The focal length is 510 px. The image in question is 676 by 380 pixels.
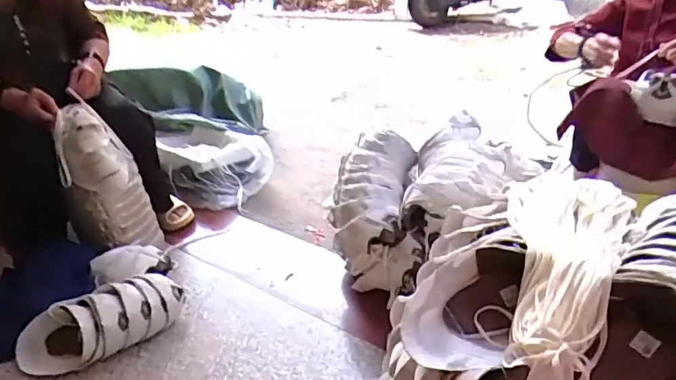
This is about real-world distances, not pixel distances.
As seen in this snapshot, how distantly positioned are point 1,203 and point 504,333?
4.469 ft

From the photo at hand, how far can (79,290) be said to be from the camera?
126.7 centimetres

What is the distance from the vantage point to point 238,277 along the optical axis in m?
1.41

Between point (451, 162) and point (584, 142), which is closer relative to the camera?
point (451, 162)

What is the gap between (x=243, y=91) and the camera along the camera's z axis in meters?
2.21

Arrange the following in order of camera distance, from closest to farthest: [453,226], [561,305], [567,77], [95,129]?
[561,305] < [453,226] < [95,129] < [567,77]

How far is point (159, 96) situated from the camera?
6.925 ft

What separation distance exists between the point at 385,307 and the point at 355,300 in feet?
0.26

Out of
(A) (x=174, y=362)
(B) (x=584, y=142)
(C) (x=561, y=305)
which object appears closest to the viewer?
(C) (x=561, y=305)

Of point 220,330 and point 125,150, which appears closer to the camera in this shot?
point 220,330

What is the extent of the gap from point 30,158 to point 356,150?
35.47 inches

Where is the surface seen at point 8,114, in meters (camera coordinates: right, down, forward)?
(-0.865, -0.199, 1.332)

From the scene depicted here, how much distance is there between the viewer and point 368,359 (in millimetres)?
1088

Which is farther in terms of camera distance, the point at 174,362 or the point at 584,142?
the point at 584,142

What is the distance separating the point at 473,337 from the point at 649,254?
0.874 feet

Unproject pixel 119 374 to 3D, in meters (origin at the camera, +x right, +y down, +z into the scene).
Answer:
(-0.483, 0.408, 1.121)

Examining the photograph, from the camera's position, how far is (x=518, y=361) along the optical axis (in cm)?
60.9

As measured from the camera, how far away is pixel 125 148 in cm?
137.2

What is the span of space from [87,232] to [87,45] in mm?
541

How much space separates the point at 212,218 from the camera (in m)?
1.73

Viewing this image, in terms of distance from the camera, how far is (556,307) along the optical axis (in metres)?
0.63

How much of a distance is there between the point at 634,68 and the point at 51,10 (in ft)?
5.66

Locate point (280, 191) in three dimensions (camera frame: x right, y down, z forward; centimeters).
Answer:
(-21.8, 0.4, 193.4)
